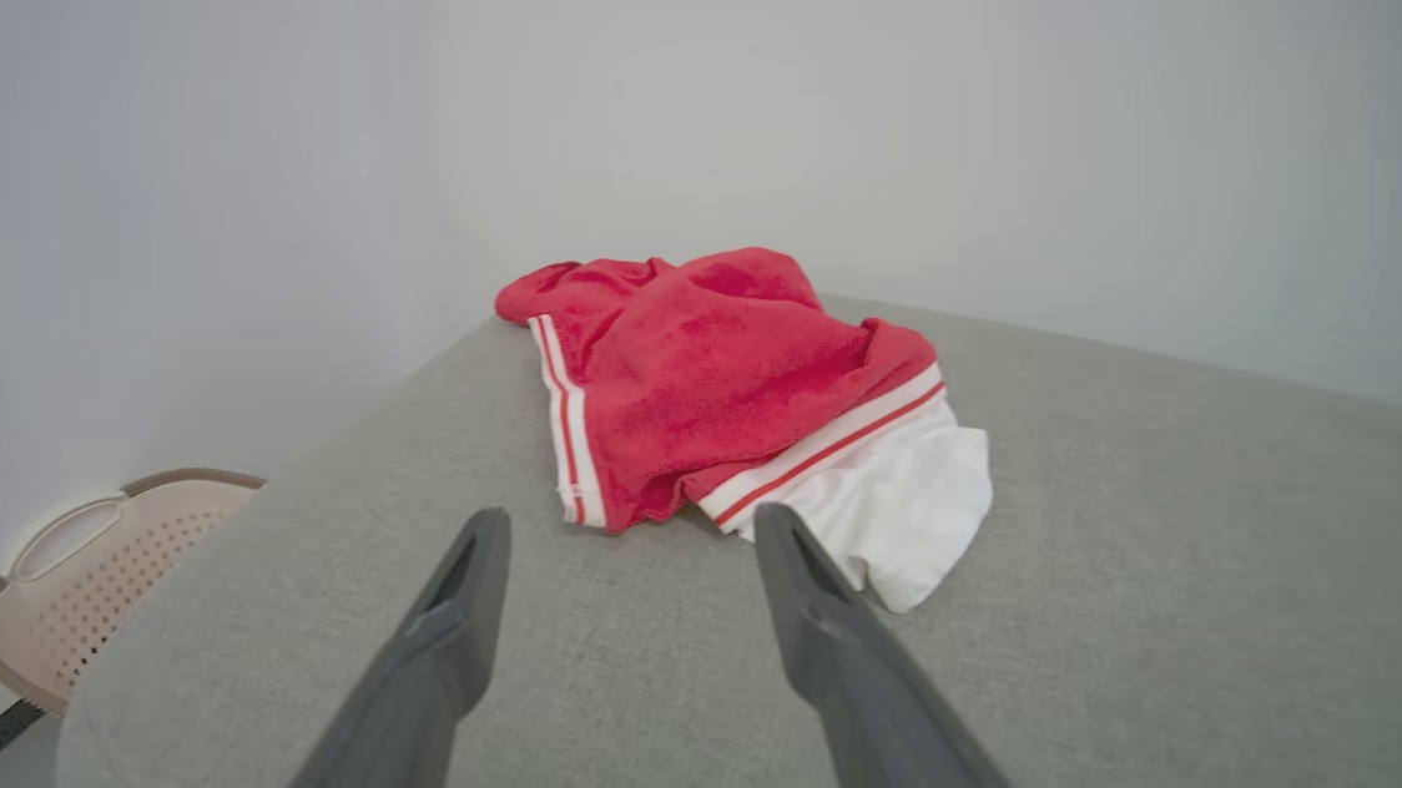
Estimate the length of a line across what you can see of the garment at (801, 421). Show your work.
Actual span ≈ 23.2 cm
Edges: (539, 351), (986, 472)
Span in the image = sqrt((986 - 539)^2 + (472 - 351)^2) = 463 px
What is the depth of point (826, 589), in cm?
8.6
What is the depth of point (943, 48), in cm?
50.4
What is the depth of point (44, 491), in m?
0.569
